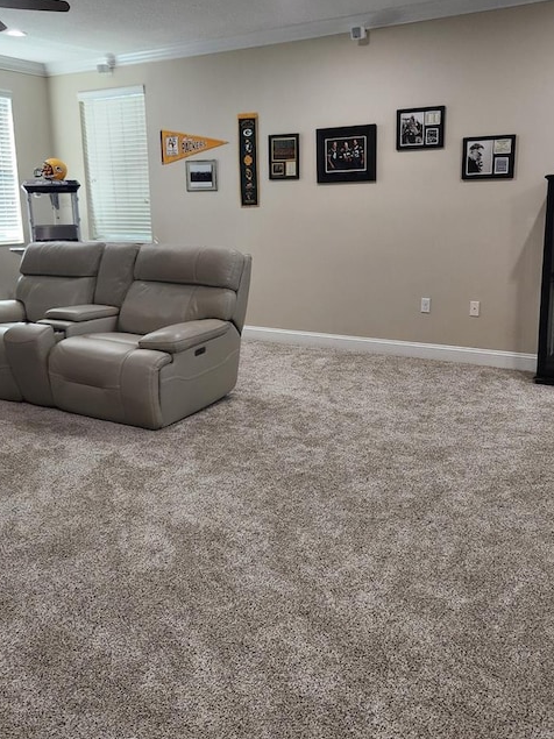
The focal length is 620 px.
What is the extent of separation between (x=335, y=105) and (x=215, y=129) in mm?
1119

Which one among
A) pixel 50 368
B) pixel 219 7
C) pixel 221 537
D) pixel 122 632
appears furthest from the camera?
pixel 219 7

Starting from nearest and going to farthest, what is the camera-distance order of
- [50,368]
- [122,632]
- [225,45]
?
[122,632], [50,368], [225,45]

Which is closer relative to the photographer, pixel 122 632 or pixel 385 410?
pixel 122 632

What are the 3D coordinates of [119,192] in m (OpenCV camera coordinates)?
(-1.53, -1.71, 5.94)

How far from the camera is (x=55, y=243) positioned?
172 inches

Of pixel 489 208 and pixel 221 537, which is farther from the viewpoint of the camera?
pixel 489 208

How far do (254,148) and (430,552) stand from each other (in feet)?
12.8

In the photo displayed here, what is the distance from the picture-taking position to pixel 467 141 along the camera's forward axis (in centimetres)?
423

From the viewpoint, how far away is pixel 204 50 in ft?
16.6

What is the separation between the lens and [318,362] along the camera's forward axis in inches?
184

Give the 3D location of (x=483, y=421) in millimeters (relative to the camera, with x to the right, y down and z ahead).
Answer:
(1117, 279, 3362)

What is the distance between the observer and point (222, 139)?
520cm

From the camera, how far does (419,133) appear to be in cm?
438

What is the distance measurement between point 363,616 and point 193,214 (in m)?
4.35

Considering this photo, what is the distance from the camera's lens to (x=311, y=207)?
4.96 metres

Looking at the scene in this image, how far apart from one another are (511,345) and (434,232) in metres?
0.99

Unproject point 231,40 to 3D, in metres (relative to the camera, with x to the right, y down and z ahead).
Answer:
(-0.38, -2.69, 4.91)

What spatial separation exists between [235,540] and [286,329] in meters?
3.25

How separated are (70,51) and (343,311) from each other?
3.36m

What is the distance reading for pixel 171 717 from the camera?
150 cm

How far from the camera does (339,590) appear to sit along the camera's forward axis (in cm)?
196

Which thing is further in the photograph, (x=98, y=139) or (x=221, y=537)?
(x=98, y=139)
